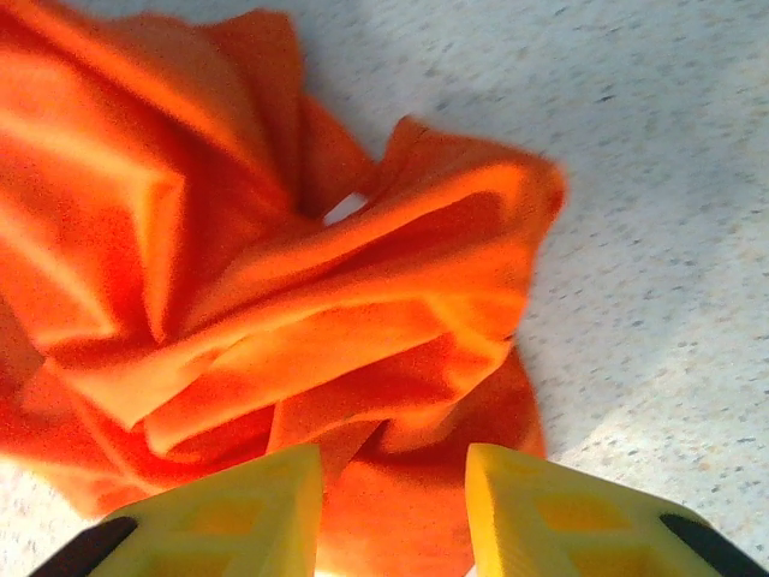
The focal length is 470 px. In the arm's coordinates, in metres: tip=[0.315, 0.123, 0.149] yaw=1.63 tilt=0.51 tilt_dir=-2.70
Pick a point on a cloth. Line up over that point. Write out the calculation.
Cloth: at (196, 329)
Going straight down, the gripper lands at: (438, 390)
Offset right in the image ~ -0.086 m
Offset up in the image ~ 0.023 m
Image right, in the arm's axes = (cos(yaw), sin(yaw)) = (cos(1.63), sin(1.63)) = (-0.059, 0.998)
Image up, in the arm's axes = (-sin(yaw), cos(yaw)) = (-0.998, -0.059)
Move = offset right * image right + offset up * image up = -0.086 * (-0.059, 0.998) + 0.023 * (-0.998, -0.059) = (-0.018, -0.087) m
Goal = tip + move = (0.315, 0.123) + (-0.018, -0.087) = (0.297, 0.036) m
Distance to move = sqrt((-0.018)**2 + (-0.087)**2) = 0.089 m
Already lined up (within 0.02 m)? 0.089 >= 0.02, so no
